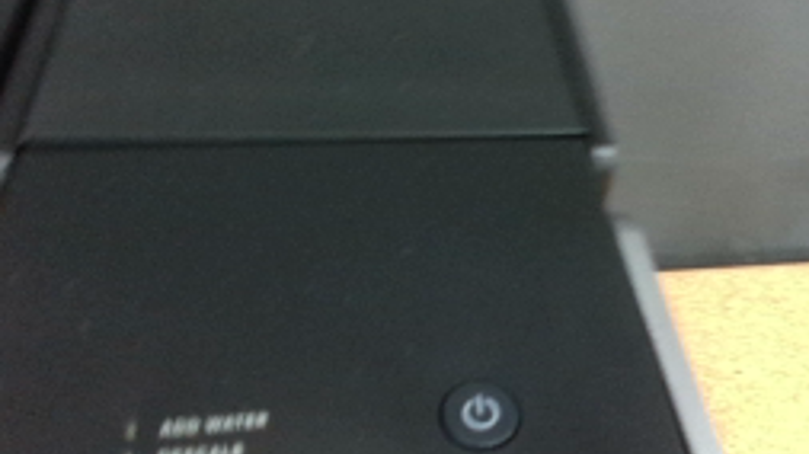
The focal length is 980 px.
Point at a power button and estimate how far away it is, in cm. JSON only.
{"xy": [481, 414], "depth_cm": 14.9}
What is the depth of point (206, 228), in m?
0.171
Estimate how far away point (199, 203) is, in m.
0.176
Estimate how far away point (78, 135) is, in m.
0.185
